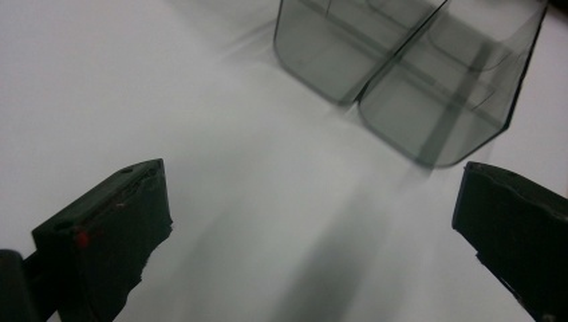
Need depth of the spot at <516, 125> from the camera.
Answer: 7.9 in
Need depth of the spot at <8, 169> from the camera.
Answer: 4.5 in
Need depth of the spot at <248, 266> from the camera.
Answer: 4.5 in
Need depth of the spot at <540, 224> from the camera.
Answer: 2.5 in
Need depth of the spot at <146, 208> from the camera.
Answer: 3.0 in
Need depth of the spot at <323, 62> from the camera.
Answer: 6.5 in
